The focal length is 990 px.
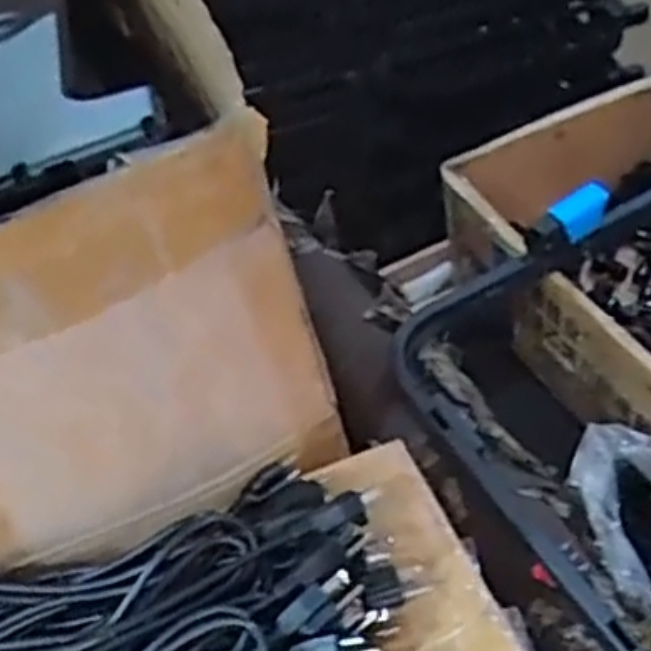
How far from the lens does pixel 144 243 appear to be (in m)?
0.612

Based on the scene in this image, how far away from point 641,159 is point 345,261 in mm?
455

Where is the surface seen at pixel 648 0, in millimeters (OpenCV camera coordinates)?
(598, -602, 1826)

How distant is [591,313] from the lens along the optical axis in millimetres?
936

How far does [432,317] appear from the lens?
93.1cm

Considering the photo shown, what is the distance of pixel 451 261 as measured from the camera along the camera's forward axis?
4.195ft

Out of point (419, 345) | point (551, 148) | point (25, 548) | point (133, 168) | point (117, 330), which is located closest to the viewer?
point (133, 168)

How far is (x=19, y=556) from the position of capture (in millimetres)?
715

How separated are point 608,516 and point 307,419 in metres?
0.258

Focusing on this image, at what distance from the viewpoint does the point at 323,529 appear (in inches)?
25.42

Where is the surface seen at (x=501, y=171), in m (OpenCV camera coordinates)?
(0.230, -0.201, 1.294)

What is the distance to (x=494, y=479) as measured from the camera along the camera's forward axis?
0.784 m

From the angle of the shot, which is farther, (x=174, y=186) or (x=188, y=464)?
(x=188, y=464)

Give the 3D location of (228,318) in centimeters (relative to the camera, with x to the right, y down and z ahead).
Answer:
(-6.6, -0.4, 68.7)

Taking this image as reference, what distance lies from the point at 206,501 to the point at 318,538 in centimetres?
13.5

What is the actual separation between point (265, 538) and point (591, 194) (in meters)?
0.459

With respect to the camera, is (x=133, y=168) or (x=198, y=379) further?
(x=198, y=379)

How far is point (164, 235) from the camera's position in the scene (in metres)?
0.614

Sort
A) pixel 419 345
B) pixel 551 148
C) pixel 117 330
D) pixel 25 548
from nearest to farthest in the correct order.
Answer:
pixel 117 330 < pixel 25 548 < pixel 419 345 < pixel 551 148

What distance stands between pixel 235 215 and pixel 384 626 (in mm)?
284

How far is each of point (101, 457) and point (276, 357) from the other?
14.1 cm

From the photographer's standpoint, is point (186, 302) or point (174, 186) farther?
point (186, 302)

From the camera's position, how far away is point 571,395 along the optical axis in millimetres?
1027
